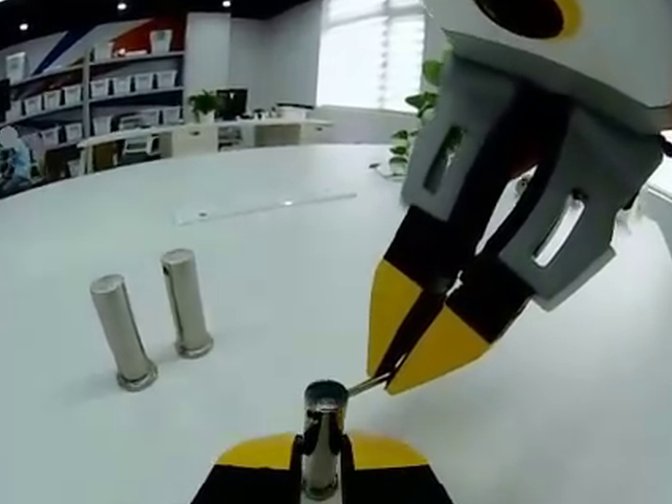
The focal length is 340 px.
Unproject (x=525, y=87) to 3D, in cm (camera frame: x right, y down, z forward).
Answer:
(6.1, -5.4, 8.6)

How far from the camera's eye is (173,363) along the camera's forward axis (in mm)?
179

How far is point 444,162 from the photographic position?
11.0 centimetres

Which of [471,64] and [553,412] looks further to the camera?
[553,412]

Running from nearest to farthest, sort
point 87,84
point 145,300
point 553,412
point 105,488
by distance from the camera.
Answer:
point 105,488 < point 553,412 < point 145,300 < point 87,84

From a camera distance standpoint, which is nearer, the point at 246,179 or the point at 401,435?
the point at 401,435

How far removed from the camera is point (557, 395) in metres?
0.175

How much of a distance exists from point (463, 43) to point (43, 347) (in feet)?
0.962

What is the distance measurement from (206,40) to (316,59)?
1872mm

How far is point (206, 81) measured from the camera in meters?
4.442

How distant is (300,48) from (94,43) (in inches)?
124.10

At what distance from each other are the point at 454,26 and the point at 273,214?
381 mm

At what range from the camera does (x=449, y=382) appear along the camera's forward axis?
18.6 cm

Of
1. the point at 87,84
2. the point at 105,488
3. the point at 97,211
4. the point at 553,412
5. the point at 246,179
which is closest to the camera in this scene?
the point at 105,488

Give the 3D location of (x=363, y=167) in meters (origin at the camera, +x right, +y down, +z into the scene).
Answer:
(0.071, -0.213, 0.822)

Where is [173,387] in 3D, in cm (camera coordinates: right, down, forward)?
(-9.2, 7.5, 16.2)

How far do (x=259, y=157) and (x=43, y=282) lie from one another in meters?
0.699

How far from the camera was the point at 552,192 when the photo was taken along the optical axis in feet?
0.277

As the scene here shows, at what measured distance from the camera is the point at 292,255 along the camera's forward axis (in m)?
0.327

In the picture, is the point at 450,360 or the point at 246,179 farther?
the point at 246,179

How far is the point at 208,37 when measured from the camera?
13.833 feet

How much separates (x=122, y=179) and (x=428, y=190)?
0.755m

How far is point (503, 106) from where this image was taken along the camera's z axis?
0.300 ft
